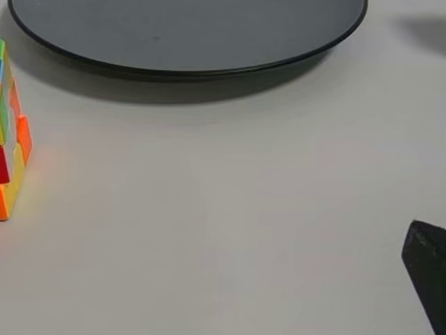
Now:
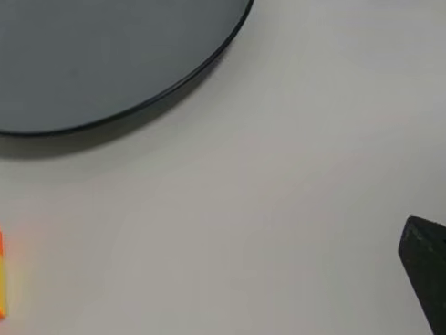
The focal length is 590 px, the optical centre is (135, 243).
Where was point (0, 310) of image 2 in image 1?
[5, 210]
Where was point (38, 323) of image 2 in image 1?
[40, 236]
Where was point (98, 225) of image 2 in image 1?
[135, 169]
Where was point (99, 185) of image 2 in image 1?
[149, 136]
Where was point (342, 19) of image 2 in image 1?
[436, 76]
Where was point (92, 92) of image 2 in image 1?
[169, 57]
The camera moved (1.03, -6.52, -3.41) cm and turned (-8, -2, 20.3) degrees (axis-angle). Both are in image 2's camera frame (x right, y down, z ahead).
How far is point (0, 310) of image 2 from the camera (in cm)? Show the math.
Same point in image 1: (5, 210)
Lens distortion: small
With the camera's turn undone = (5, 210) rotated by (8, 2, -20.3) degrees = (7, 173)
Parallax in y = 173 - 310 = -137 px
Pixels from centre = 173 - 243 = -70 px
Depth = (focal length * move down - pixels from centre * move ahead) / parallax = (590 * (-6.52) - (-70) * (-3.41)) / (-137) = (-3846.8 - 238.7) / (-137) = -4085.5 / (-137) = 29.8 cm
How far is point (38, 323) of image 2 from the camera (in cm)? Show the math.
Same point in image 1: (40, 236)
Lens distortion: small
With the camera's turn undone = (40, 236) rotated by (8, 2, -20.3) degrees = (49, 185)
Parallax in y = 185 - 323 = -138 px
Pixels from centre = 185 - 243 = -58 px
Depth = (focal length * move down - pixels from centre * move ahead) / parallax = (590 * (-6.52) - (-58) * (-3.41)) / (-138) = (-3846.8 - 197.78) / (-138) = -4044.58 / (-138) = 29.3 cm
